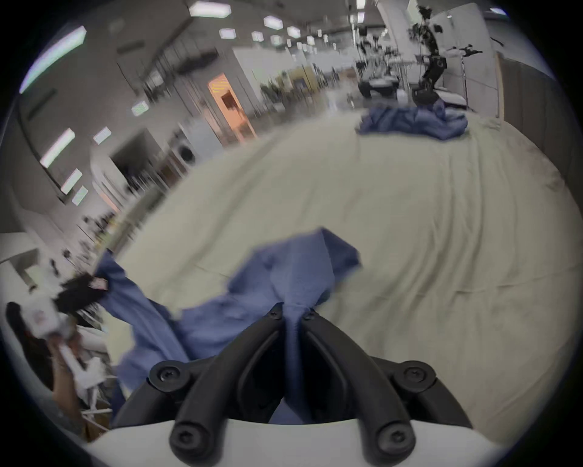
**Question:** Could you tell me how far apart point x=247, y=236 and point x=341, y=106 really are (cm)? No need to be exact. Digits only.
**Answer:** 371

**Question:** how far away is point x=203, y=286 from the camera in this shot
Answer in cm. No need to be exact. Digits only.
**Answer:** 27

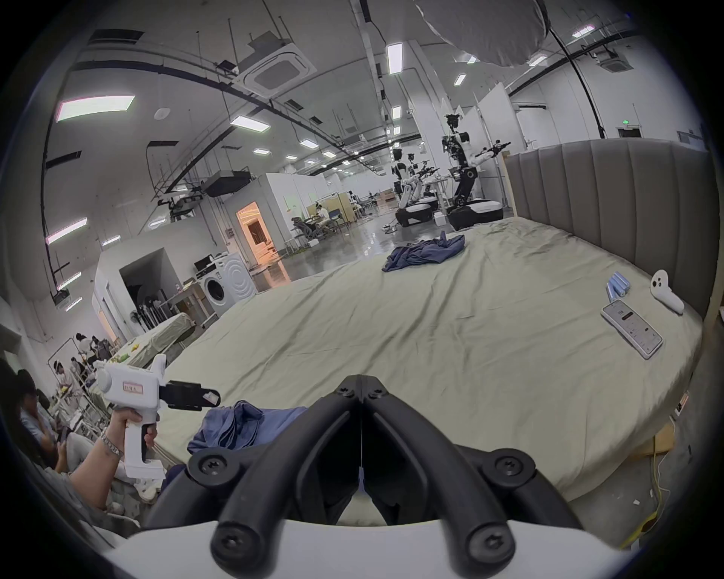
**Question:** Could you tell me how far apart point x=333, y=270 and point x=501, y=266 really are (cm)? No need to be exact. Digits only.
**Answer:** 87

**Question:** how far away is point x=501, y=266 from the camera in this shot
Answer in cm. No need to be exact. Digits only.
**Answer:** 58

